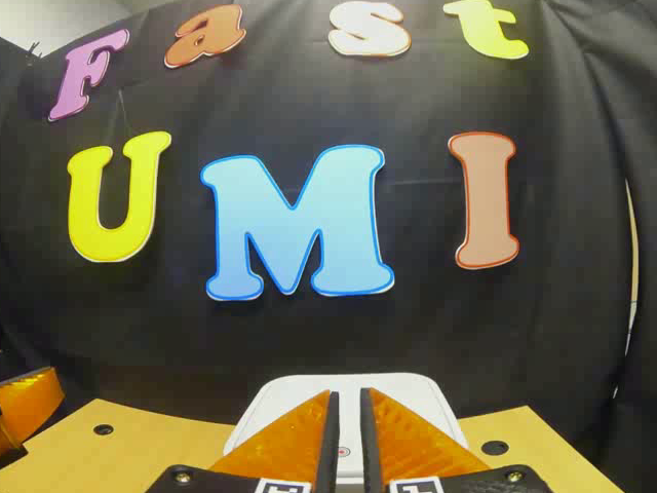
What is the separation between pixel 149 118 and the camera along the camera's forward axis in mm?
586

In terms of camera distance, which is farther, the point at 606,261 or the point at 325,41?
the point at 325,41

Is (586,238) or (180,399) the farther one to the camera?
(180,399)

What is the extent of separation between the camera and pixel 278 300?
57.6 cm

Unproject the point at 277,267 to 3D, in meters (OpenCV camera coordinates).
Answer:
(-0.088, 0.041, 0.562)

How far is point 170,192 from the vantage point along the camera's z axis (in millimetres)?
582

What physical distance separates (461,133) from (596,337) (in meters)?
0.58

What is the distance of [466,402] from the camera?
1.952ft

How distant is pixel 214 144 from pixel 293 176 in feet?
0.59

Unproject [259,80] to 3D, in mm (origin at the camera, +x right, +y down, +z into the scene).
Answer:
(-147, -385, 584)

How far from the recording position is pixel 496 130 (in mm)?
565

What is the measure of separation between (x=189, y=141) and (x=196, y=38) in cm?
33.9

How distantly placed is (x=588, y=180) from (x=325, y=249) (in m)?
0.57

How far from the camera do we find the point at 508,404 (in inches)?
23.29

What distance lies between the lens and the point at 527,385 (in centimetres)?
58.7

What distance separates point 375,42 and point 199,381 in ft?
2.96

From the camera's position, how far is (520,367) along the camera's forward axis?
23.15 inches

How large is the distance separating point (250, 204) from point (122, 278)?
1.105 ft

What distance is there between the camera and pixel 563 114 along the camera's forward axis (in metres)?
0.53

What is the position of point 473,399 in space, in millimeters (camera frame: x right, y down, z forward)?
(313, 379, 594)
